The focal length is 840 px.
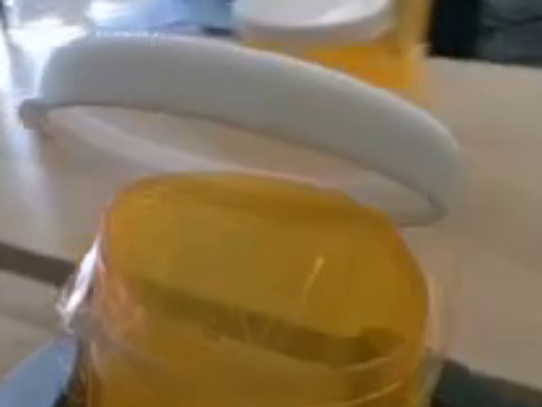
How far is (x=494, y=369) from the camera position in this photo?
21.4 centimetres

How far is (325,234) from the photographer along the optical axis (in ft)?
0.288

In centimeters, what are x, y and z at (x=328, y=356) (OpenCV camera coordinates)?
(0.5, 1.5, 8.5)

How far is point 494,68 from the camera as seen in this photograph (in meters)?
0.380

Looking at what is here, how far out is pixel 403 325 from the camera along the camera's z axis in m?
0.088

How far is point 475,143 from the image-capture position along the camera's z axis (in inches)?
12.78

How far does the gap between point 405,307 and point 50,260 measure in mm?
192

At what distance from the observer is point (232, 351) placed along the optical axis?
8.4cm

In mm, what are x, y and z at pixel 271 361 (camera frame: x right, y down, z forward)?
(0, 16, 83)

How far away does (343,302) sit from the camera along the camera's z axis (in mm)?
87

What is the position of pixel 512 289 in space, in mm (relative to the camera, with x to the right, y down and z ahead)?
(66, 24, 244)

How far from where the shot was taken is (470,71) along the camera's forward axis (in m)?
0.378

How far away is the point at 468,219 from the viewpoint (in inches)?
11.03
